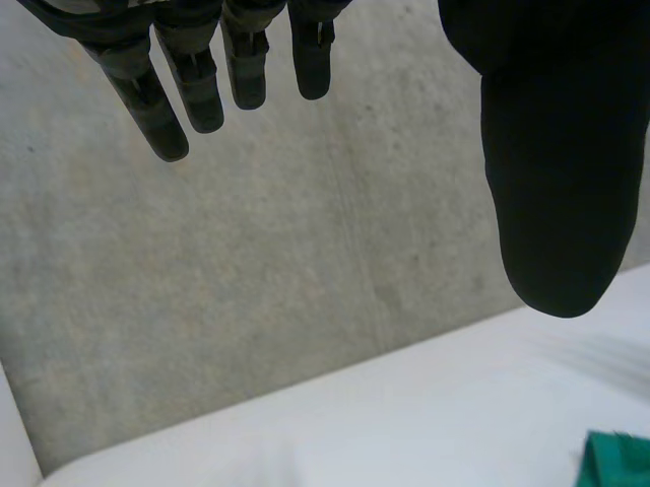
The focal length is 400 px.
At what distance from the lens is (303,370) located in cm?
68.1

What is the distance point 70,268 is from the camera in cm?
59.4

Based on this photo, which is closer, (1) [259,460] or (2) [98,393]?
(1) [259,460]

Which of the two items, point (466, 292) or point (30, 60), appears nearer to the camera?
point (30, 60)

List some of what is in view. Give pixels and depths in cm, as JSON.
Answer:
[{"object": "towel", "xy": [619, 458], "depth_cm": 31.8}]

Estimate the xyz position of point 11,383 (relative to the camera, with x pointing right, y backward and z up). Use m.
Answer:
(-0.467, -0.588, -0.203)

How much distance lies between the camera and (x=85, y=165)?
0.588 m

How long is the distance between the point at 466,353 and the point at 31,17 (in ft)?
2.658

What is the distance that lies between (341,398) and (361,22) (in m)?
0.607

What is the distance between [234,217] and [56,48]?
0.347m

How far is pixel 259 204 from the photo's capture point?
647 millimetres

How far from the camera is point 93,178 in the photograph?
1.942 ft

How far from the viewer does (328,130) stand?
0.664m

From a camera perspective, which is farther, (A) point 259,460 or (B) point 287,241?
(B) point 287,241

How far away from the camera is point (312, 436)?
51.8 cm

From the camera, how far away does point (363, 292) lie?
695 millimetres

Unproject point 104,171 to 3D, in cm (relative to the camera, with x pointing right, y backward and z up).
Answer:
(-33.3, -59.4, 11.3)

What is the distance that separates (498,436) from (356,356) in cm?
29.9
